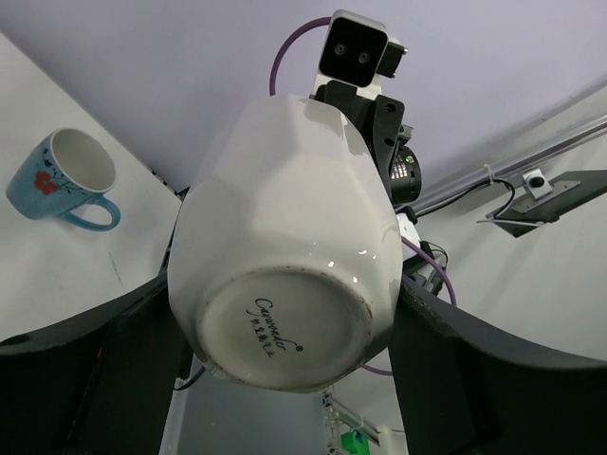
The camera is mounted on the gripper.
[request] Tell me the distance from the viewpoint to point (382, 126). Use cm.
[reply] 23.8 cm
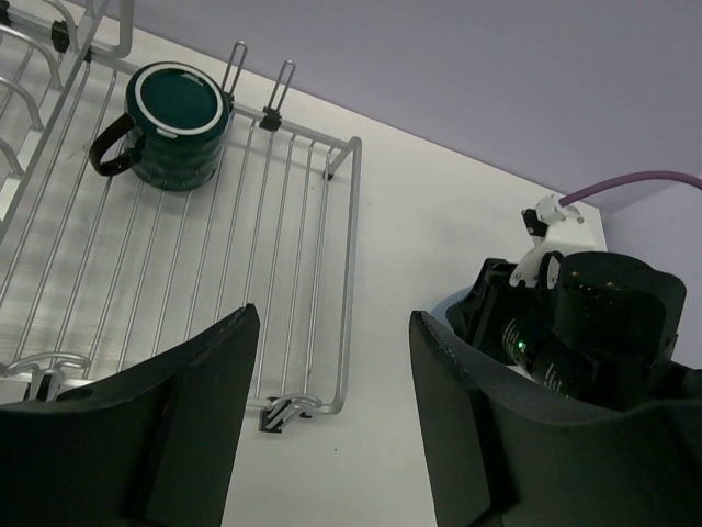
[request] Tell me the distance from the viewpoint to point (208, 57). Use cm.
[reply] 54.0 cm
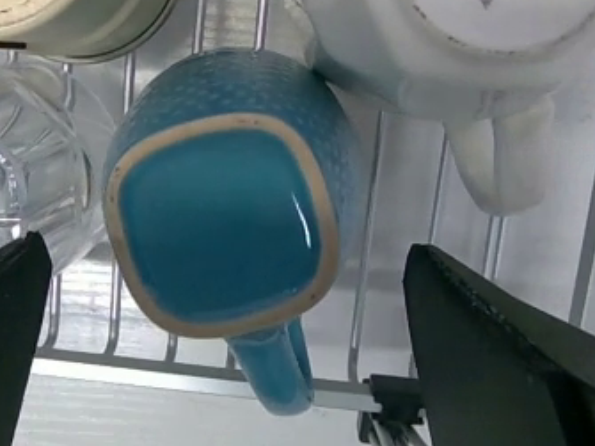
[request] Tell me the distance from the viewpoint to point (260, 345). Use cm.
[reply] 17.3 cm
